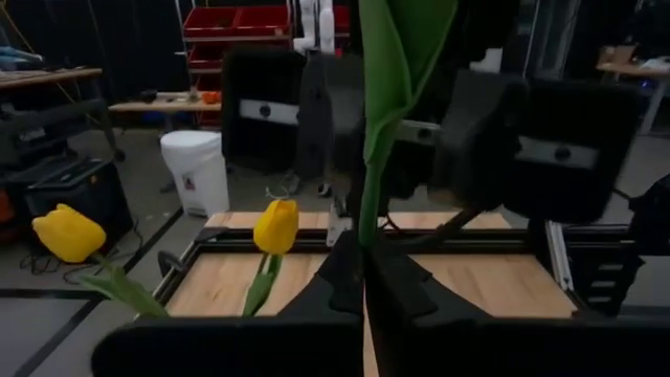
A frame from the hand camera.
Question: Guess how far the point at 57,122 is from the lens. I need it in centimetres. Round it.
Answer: The point at 57,122 sits about 305 centimetres away.

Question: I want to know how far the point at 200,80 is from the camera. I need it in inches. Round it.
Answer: The point at 200,80 sits about 139 inches away.

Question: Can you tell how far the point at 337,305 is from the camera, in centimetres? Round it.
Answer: It's roughly 6 centimetres from the lens.

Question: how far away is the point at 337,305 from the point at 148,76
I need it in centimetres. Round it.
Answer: approx 439 centimetres

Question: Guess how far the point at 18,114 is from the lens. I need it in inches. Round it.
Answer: About 109 inches from the camera.

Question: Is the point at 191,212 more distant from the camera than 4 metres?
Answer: no

